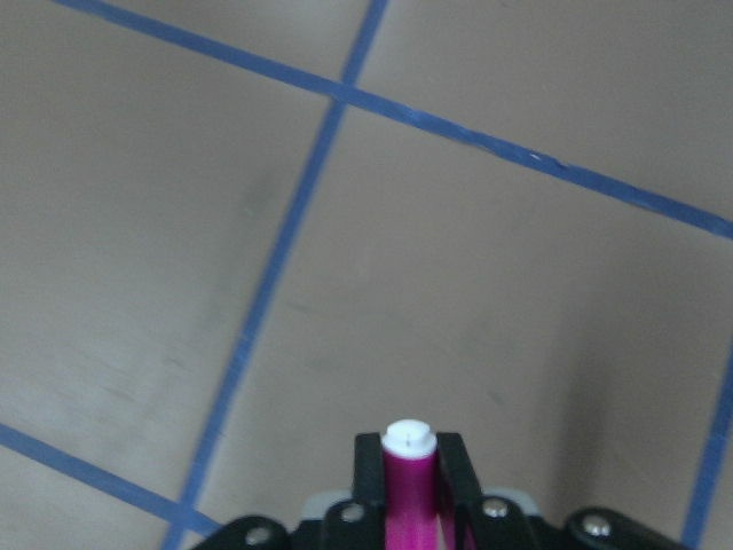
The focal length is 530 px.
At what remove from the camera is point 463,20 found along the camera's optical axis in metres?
0.295

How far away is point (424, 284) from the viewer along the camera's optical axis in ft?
0.911

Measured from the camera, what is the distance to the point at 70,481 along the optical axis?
0.904 ft

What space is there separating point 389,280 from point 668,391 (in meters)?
0.149

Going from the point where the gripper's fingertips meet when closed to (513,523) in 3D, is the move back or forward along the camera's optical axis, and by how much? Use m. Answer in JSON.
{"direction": "back", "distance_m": 0.054}

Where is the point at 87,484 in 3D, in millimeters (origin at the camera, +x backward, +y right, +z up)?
(-275, -146, -108)

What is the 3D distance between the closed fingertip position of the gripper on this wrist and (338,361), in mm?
119

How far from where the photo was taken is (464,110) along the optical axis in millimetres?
288

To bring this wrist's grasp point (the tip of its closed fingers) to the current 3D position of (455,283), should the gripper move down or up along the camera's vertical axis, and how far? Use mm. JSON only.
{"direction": "up", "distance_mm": 53}

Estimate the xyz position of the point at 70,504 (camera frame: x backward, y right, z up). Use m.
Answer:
(-0.274, -0.154, -0.119)

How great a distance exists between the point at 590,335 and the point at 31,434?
295 millimetres

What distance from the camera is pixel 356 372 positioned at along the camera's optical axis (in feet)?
0.900

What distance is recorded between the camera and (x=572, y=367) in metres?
0.268

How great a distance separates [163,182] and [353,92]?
0.380ft

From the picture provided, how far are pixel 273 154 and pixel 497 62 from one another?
0.132 m

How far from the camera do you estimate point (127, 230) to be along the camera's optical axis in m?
0.291

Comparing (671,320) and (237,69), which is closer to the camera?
(671,320)

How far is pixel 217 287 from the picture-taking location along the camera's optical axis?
284 millimetres

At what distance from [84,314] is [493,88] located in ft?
0.827

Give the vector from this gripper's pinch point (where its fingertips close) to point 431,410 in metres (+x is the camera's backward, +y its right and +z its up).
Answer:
(-0.110, 0.020, -0.011)

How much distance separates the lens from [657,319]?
26.9 cm

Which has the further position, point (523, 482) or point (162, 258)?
point (162, 258)

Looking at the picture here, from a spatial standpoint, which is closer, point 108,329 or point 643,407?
point 643,407

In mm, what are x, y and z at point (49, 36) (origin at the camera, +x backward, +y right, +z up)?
(-308, -186, 139)

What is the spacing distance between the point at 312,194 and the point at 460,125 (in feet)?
0.290
